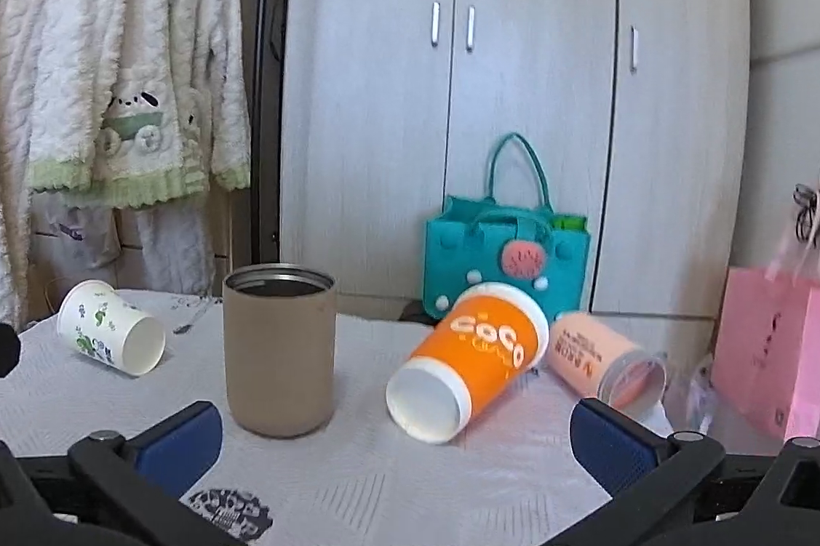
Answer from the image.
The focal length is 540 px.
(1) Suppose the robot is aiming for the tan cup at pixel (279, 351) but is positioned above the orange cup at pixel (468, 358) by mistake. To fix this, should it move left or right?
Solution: Left.
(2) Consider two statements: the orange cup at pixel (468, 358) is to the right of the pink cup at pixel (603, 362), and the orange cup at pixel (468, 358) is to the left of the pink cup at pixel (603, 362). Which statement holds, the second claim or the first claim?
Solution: The second claim.
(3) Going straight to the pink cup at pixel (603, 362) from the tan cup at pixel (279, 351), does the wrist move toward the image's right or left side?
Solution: Right.
